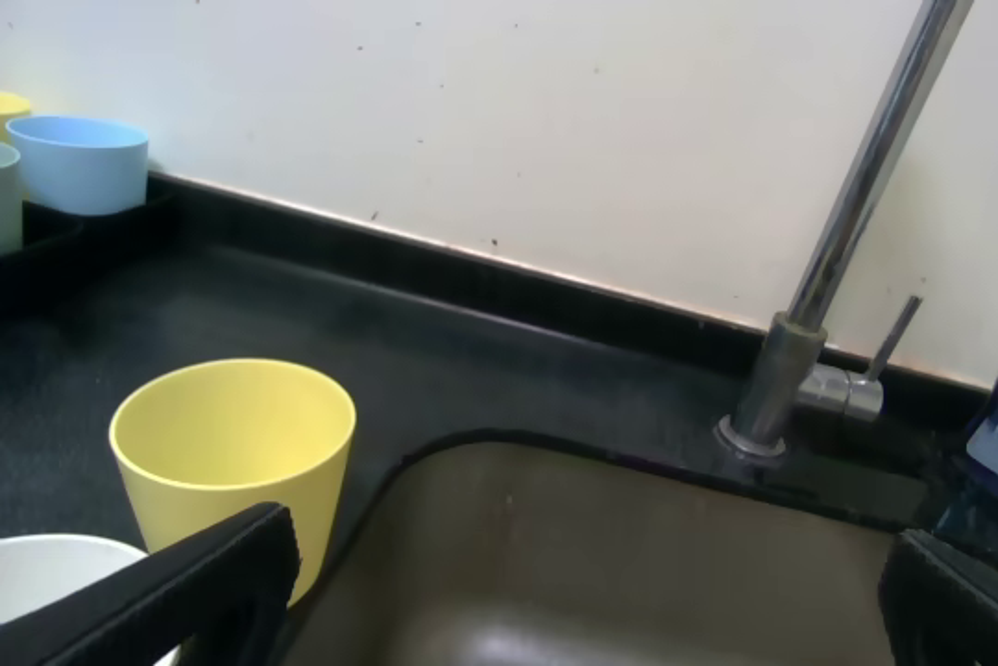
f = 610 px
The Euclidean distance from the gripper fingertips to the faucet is 313 millimeters.
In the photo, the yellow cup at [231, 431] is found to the left of the gripper.
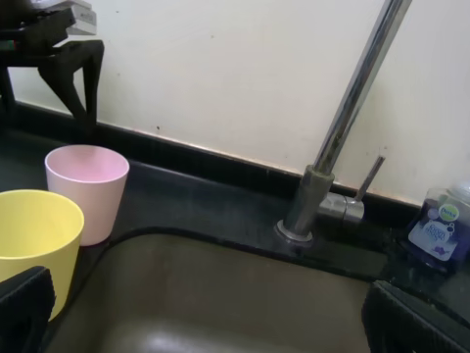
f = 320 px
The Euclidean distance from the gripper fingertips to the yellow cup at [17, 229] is 228 millimeters.
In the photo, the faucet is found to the right of the gripper.
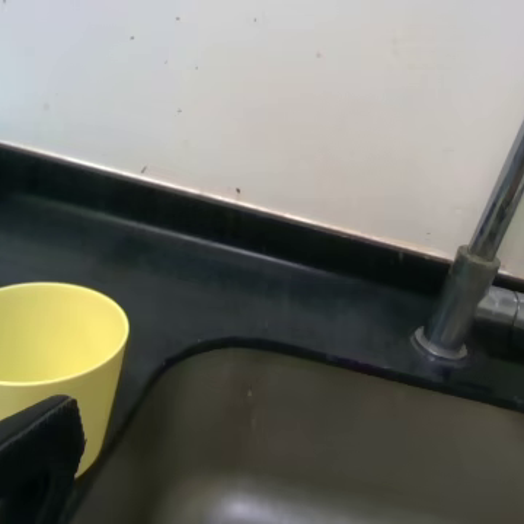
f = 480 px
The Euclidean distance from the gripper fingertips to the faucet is 314 millimeters.
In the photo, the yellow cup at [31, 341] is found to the left of the gripper.
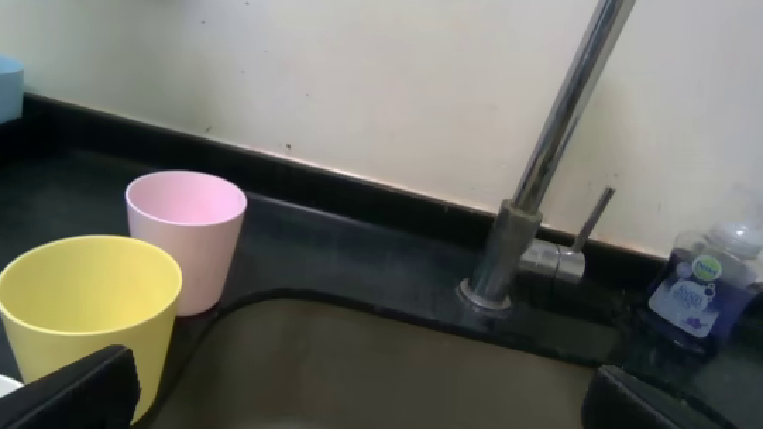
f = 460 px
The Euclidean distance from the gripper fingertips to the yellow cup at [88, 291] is 228 millimeters.
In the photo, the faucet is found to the right of the gripper.
